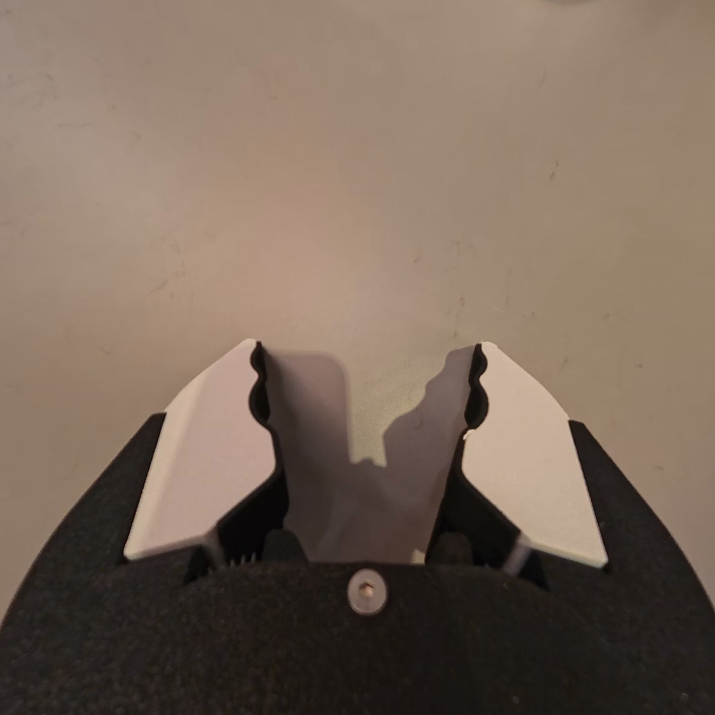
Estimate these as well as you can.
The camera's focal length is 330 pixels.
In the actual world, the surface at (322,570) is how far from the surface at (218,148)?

186 millimeters.

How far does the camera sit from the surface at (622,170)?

156 millimeters.

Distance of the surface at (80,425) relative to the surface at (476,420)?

157 millimeters.

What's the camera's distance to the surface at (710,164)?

155 millimeters.

